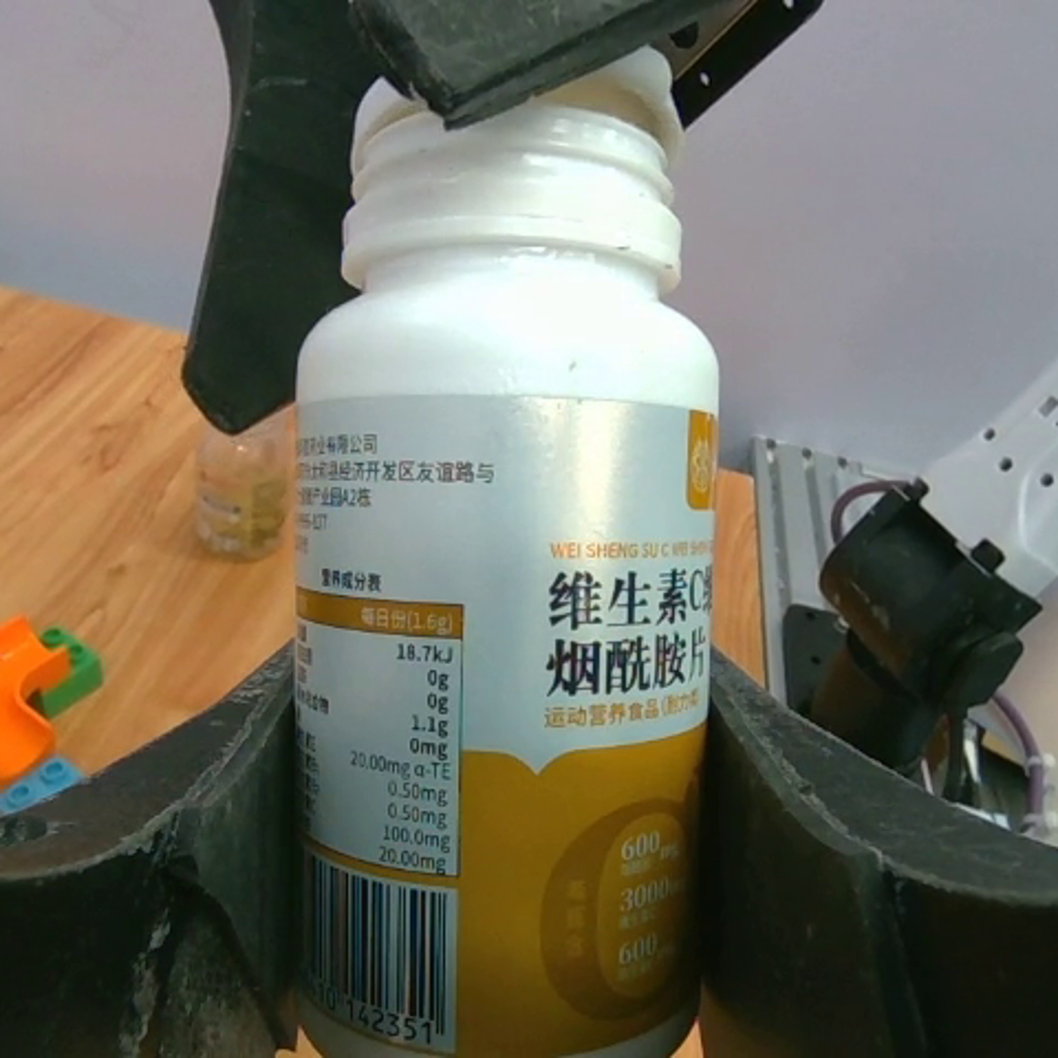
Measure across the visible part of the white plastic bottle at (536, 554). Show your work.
Real size ≈ 4.5 cm
Edges: (298, 554), (710, 554)
Apparent size = 710 − 298 = 412 px
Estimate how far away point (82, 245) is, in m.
0.771
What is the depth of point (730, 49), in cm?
15.7
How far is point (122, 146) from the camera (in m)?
0.716
